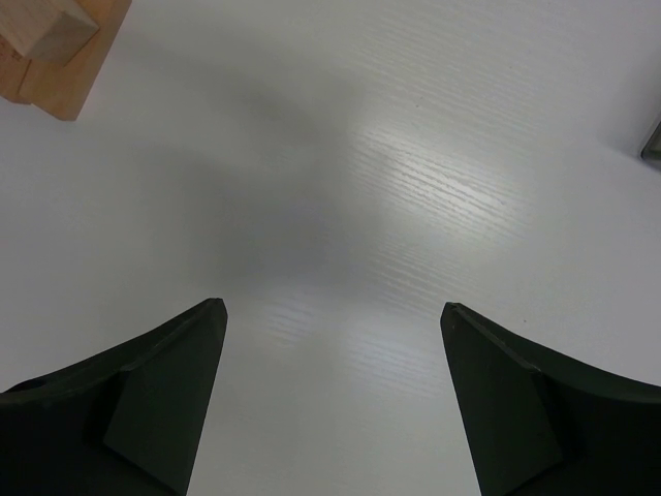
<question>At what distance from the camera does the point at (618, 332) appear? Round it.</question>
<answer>27 cm</answer>
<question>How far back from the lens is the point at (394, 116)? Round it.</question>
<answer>23 cm</answer>
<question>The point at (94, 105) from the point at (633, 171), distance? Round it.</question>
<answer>32 cm</answer>
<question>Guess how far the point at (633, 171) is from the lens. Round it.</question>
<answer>24 cm</answer>
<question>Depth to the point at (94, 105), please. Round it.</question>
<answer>23 cm</answer>
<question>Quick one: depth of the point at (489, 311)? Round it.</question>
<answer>26 cm</answer>
